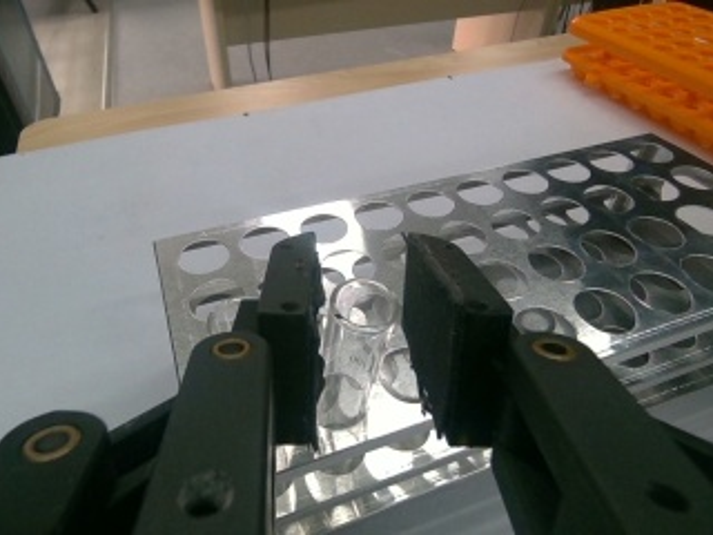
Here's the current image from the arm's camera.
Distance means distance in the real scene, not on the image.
<question>Now find how far the spot at pixel (10, 52) is from the spot at pixel (357, 148). No need to be exact.</question>
<answer>140 cm</answer>
<question>Along the viewing direction, how far away is the spot at pixel (1, 388)? No need to be exact.</question>
<answer>21 cm</answer>
<question>What's the depth to the spot at pixel (477, 411)? No need to be exact.</question>
<answer>8 cm</answer>
